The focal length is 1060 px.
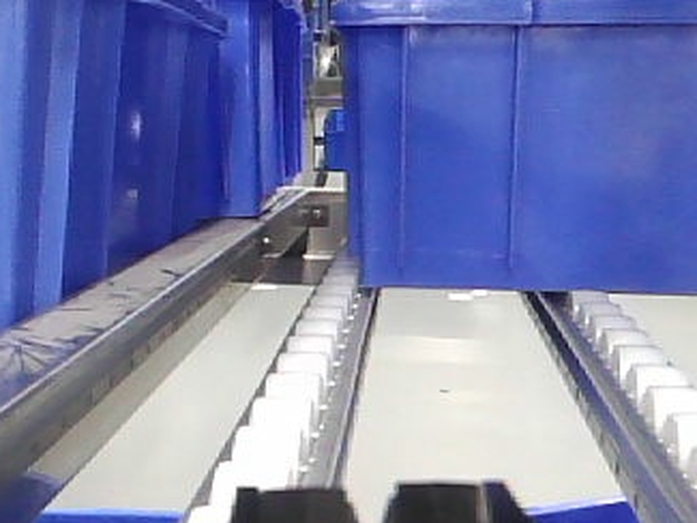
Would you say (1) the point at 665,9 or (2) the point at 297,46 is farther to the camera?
(2) the point at 297,46

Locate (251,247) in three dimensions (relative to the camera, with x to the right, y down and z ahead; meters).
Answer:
(-0.076, -0.011, 0.830)

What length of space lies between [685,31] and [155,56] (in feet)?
1.070

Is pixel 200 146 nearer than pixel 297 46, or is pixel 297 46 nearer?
pixel 200 146

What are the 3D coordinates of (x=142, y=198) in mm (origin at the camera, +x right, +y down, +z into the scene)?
(-130, -40, 671)

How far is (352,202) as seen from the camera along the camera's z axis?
0.663m

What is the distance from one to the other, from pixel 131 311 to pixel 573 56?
31.0cm

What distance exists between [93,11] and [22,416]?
0.216m

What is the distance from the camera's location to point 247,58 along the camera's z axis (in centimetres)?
95.8

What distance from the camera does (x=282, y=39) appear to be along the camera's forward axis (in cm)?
108.2

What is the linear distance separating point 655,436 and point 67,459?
0.221m

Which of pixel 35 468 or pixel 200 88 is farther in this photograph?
pixel 200 88

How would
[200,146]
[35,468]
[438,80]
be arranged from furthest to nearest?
1. [200,146]
2. [438,80]
3. [35,468]

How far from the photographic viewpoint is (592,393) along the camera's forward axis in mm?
497

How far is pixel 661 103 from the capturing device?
2.025 ft

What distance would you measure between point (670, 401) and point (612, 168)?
0.745 feet

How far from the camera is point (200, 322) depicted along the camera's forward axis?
2.100 ft

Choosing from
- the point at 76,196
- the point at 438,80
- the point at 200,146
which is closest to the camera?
the point at 76,196

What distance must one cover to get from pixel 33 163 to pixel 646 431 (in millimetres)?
271

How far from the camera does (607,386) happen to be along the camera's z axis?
1.613ft

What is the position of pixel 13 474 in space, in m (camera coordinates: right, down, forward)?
(-0.099, 0.063, 0.314)

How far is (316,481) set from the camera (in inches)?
14.31

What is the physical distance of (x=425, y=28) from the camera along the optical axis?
2.034 feet
